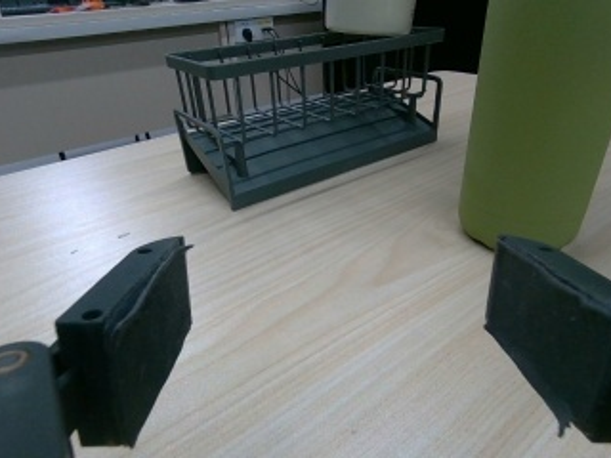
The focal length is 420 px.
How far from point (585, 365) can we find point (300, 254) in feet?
0.642

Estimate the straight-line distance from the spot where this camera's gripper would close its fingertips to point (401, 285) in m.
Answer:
0.124

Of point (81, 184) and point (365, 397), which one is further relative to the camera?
point (81, 184)

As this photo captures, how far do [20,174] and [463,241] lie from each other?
1.349 feet

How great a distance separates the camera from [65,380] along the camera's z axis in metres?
0.063

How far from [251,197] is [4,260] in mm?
168

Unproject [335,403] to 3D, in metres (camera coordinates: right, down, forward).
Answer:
(0.012, 0.070, 0.166)

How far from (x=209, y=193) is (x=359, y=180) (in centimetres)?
12.6

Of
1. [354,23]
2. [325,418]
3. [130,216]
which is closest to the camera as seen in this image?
[325,418]

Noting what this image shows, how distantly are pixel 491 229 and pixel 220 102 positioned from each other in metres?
1.697

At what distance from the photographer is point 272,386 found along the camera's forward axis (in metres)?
0.174

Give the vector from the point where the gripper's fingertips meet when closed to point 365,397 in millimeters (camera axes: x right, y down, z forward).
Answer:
(14, 61, 54)

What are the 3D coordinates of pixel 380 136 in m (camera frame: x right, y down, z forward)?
(0.071, -0.087, 0.391)

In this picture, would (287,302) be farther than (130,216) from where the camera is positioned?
No

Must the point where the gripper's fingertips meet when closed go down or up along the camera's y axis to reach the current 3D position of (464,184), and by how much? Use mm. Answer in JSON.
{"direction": "up", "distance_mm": 35}

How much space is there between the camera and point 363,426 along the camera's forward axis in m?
0.156

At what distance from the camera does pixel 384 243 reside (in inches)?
10.42

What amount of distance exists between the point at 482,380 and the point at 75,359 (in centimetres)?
15.9

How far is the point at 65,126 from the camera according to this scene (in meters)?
1.418

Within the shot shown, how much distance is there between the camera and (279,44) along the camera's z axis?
37.7 centimetres

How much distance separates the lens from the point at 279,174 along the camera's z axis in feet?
1.081

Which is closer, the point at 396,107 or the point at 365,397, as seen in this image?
the point at 365,397

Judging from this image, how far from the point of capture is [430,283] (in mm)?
227

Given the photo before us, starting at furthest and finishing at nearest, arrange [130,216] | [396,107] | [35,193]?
[396,107] → [35,193] → [130,216]

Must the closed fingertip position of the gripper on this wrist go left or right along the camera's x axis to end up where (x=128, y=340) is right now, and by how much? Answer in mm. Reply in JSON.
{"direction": "left", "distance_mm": 39}

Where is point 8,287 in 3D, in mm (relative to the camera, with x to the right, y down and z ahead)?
(-176, 34, 244)

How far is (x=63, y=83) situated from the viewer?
4.439 ft
